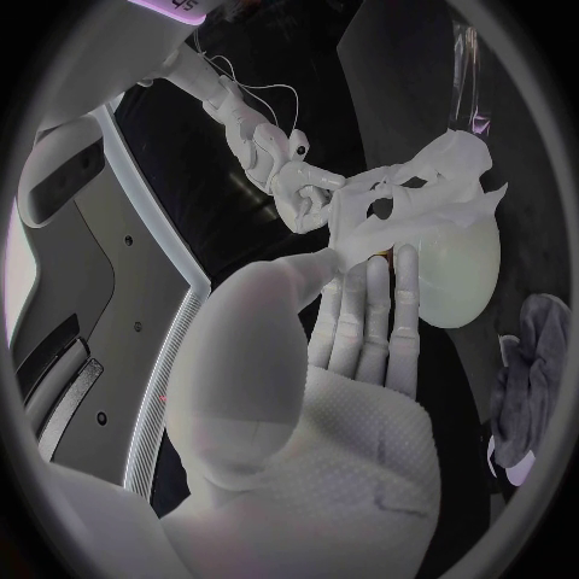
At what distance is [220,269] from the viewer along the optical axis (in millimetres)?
1577

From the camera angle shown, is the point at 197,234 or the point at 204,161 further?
the point at 197,234

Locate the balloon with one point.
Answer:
(465, 272)

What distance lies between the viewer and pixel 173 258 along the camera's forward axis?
1.231 metres

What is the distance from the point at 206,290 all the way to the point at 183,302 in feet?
0.916

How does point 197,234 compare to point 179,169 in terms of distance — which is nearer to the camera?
point 179,169

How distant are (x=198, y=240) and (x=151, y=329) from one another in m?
0.771

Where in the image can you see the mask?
(415, 198)

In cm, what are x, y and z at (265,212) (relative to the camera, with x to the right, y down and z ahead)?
(-19.9, -50.0, 123.2)

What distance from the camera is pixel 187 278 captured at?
1.357 m

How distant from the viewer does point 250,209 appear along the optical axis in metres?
1.214

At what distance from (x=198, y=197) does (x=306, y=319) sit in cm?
114.3

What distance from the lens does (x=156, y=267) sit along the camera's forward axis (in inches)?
42.65

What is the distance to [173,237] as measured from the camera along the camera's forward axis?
4.060ft

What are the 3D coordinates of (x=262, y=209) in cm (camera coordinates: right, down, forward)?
(-22.6, -51.9, 121.5)

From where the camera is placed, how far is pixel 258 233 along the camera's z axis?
1337mm

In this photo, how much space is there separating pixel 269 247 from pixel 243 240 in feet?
0.800

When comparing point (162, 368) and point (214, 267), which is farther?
point (214, 267)

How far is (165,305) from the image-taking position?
1.145 m
